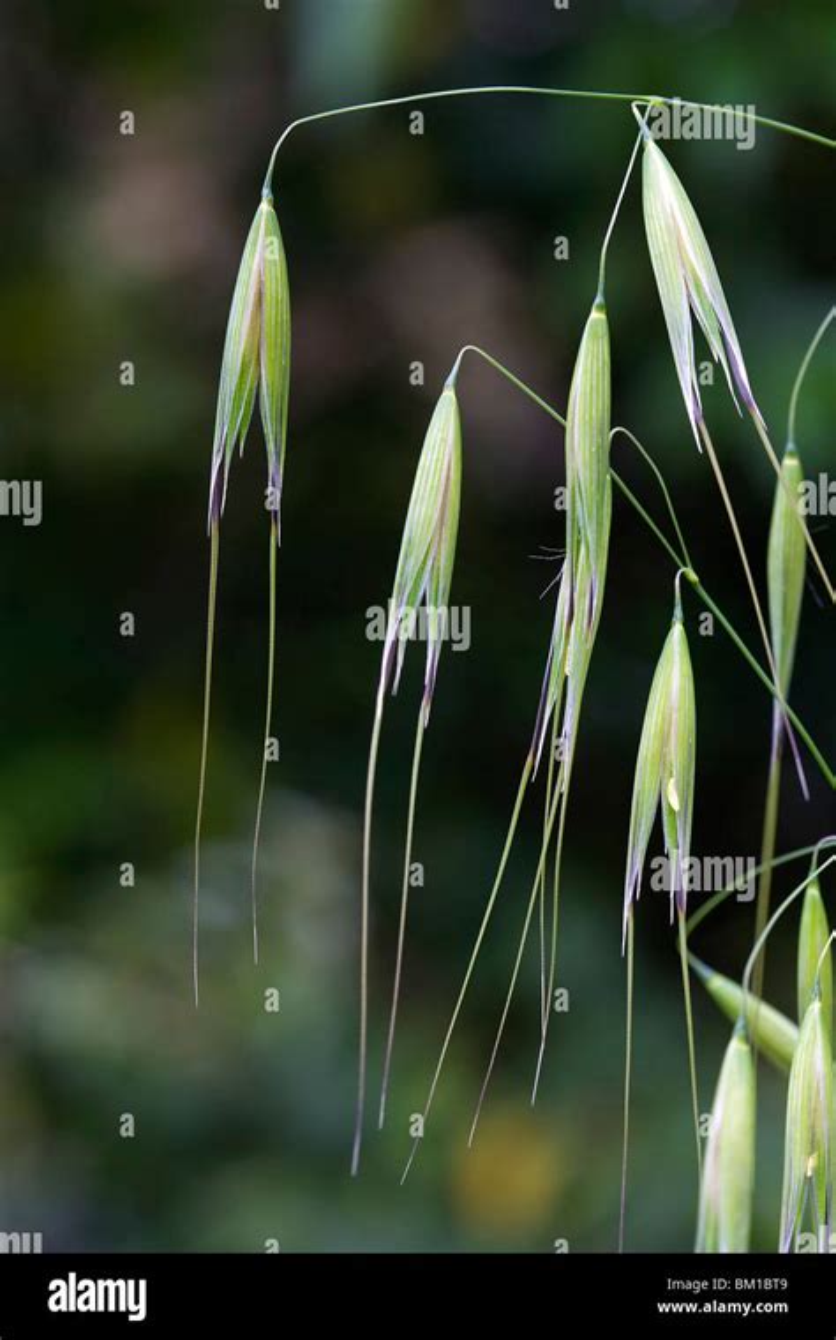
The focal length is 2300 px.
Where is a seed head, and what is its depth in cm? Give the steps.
Position in the image: (582, 533)
Edges: (565, 755), (600, 300)
Apparent span = sqrt((600 - 565)**2 + (755 - 300)**2) = 456 px
Real span ~ 3.1 cm
Distance from the camera = focal length * real span / apparent span = 2300 * 3.1 / 456 = 15.6 cm
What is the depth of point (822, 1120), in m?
0.162
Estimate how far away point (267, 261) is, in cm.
16.6
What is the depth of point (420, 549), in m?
0.166
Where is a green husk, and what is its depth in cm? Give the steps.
Position in the image: (664, 767)
Edges: (625, 930), (678, 598)
Apparent span = sqrt((678 - 625)**2 + (930 - 598)**2) = 336 px
Real span ~ 2.4 cm
Distance from the camera = focal length * real span / apparent span = 2300 * 2.4 / 336 = 16.4 cm
